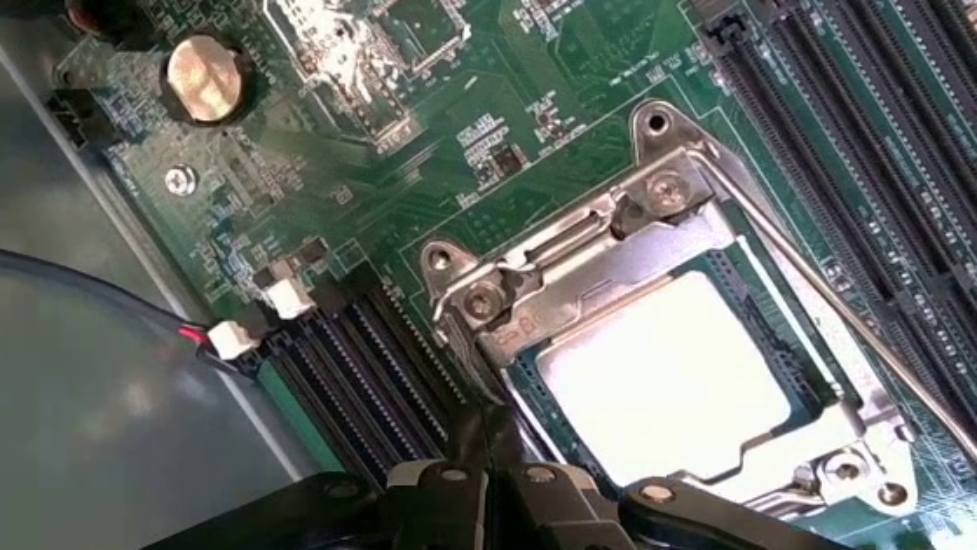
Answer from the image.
**To push the cpu closer to the round coin battery at pixel column 204, row 81, which way in the camera image should the gripper shove it, right or left?**
left

**In top-left-origin pixel coordinates, would checking whether the y of the thin retaining lever exceeds the y of the round coin battery at pixel column 204, row 81 return true?**
yes

**Sweeping a vertical line from the image's left edge toward its right, would it reach the cpu before the thin retaining lever?**
yes

**To bring the thin retaining lever toward the round coin battery at pixel column 204, row 81, should the gripper drag it rightward in the image?**
no

